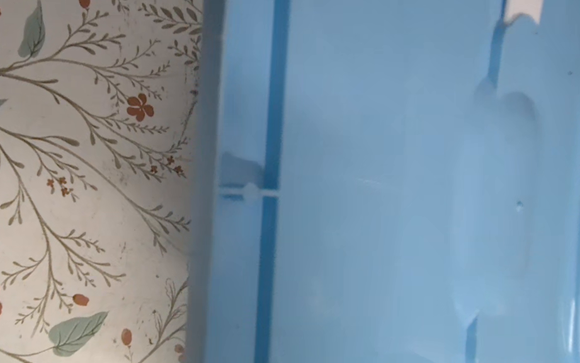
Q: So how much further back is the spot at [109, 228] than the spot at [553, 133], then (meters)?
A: about 0.039 metres
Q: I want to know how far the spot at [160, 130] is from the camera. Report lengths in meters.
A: about 0.230 metres
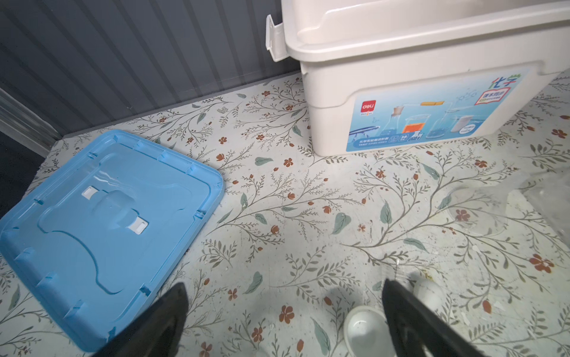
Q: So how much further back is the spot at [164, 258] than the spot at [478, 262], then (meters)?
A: about 0.048 metres
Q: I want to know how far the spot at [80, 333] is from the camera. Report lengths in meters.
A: about 0.234 metres
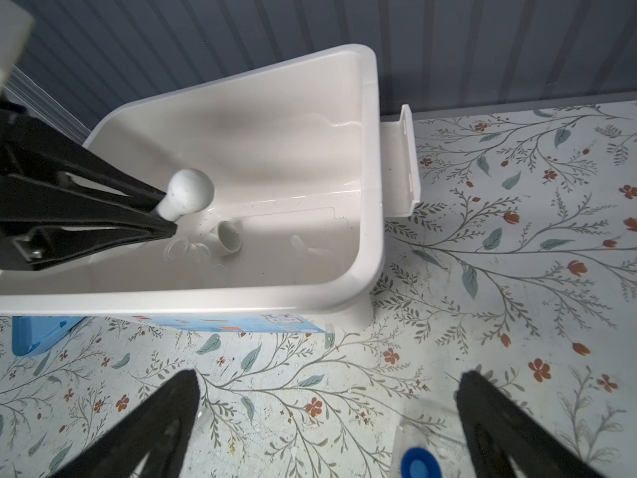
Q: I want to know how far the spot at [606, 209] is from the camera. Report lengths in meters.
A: about 0.273 metres
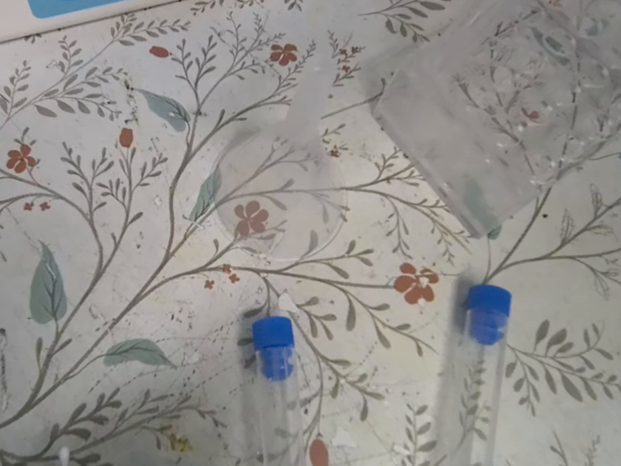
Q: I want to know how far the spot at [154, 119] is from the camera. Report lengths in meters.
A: about 0.209 metres
